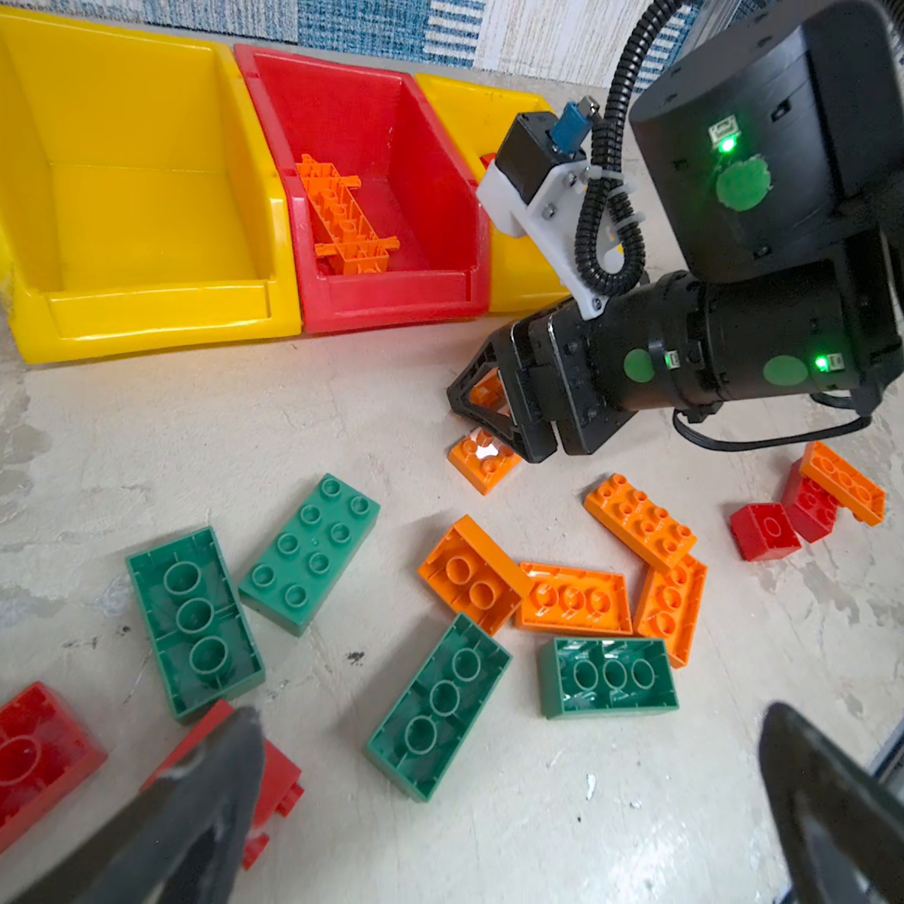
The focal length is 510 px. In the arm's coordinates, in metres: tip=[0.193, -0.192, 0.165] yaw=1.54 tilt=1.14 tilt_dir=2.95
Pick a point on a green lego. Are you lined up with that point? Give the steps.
Green lego: pixel (290, 581)
Going straight down, the gripper lands at: (381, 794)
Error right in the picture ≈ -0.052 m
Error up in the picture ≈ 0.070 m
Picture right, in the arm's axes = (cos(yaw), sin(yaw)) = (cos(1.54), sin(1.54)) = (0.031, 1.000)
Picture up, in the arm's axes = (-sin(yaw), cos(yaw)) = (-1.000, 0.031)
Move = error right * picture right + error up * picture up = -0.052 * (0.031, 1.000) + 0.070 * (-1.000, 0.031) = (-0.072, -0.050) m
Target = tip + move = (0.193, -0.192) + (-0.072, -0.050) = (0.121, -0.242) m
Length of the move = sqrt((-0.072)^2 + (-0.050)^2) = 0.088 m
Lined up (within 0.02 m)? 0.088 >= 0.02, so no
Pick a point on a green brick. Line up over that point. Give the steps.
Green brick: pixel (420, 736)
Going straight down, the gripper lands at: (381, 794)
Error right in the picture ≈ 0.010 m
Error up in the picture ≈ 0.017 m
Picture right, in the arm's axes = (cos(yaw), sin(yaw)) = (cos(1.54), sin(1.54)) = (0.031, 1.000)
Picture up, in the arm's axes = (-sin(yaw), cos(yaw)) = (-1.000, 0.031)
Move = error right * picture right + error up * picture up = 0.010 * (0.031, 1.000) + 0.017 * (-1.000, 0.031) = (-0.017, 0.011) m
Target = tip + move = (0.193, -0.192) + (-0.017, 0.011) = (0.176, -0.181) m
Length of the move = sqrt((-0.017)^2 + 0.011^2) = 0.02025 m
Lined up before the move (within 0.02 m)? 0.02025 >= 0.02, so no
